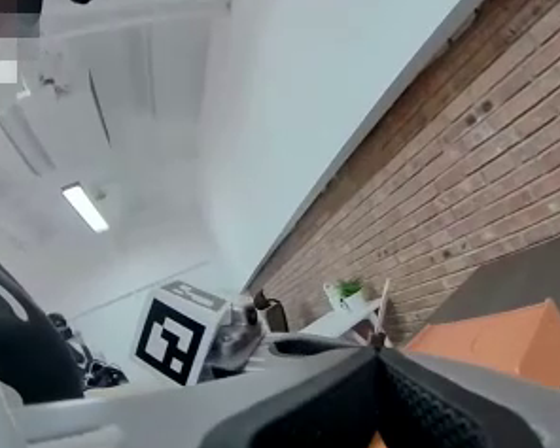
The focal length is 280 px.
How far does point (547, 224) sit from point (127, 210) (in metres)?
4.739

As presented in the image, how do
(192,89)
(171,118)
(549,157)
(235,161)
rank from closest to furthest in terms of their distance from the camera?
(549,157)
(235,161)
(192,89)
(171,118)

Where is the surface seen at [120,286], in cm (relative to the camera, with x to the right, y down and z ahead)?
(-245.4, 92.2, 439.0)

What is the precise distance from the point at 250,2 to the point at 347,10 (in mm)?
852

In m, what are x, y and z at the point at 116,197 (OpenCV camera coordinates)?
(-2.158, -0.324, 3.801)

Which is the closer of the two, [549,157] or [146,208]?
[549,157]

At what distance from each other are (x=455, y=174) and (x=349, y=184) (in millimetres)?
604

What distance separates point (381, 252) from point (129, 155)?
9.925ft

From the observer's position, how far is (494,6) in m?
0.495

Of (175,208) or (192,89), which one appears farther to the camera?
(175,208)

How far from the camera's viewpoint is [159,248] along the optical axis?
4.619 metres

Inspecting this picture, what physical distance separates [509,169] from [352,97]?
1.953 feet

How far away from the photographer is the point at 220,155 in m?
2.740

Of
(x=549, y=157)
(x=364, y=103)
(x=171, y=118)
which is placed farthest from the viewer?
(x=171, y=118)

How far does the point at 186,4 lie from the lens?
1545 mm

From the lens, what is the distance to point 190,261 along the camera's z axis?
4660mm

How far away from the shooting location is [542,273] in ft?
1.498

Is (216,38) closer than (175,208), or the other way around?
(216,38)

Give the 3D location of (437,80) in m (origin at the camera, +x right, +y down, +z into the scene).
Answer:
(0.468, -0.462, 0.741)

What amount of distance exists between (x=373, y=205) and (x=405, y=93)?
0.529 m

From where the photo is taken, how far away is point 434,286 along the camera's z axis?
1.061m

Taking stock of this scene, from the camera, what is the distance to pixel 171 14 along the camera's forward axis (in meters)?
1.561

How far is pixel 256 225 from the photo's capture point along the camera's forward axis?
2.473m
